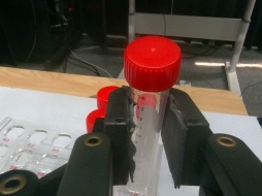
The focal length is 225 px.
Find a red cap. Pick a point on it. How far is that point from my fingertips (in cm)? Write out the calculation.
Where the fingertips would meet: pixel (142, 107), depth ≈ 11.2 cm
Red cap: pixel (152, 63), depth ≈ 6.6 cm
Ahead = object depth − fingertip depth = 6.6 − 11.2 = -4.6 cm
Right of the fingertips ≈ -0.1 cm
Down from the fingertips ≈ -1.6 cm
Total distance = √(ahead² + right² + down²) = √((-4.6)² + (-0.1)² + (-1.6)²) = 4.9 cm
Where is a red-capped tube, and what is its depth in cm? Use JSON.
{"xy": [149, 105], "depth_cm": 7.5}
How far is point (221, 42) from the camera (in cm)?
203.3
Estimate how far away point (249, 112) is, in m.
1.300
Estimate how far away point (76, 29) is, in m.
2.064
